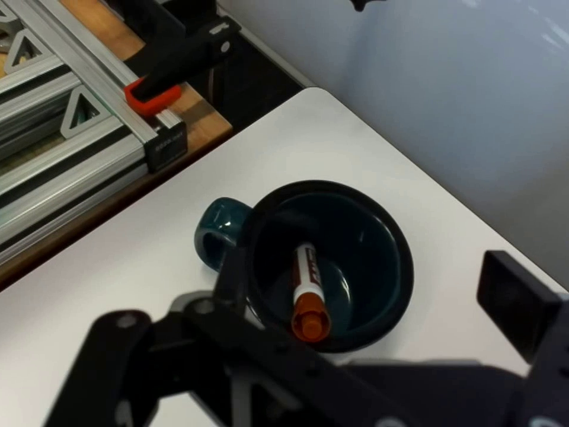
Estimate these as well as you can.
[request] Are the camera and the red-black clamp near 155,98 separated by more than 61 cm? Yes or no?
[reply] no
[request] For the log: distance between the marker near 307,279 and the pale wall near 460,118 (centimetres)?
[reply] 86.6
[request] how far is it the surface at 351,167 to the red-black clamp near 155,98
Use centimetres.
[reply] 17.5
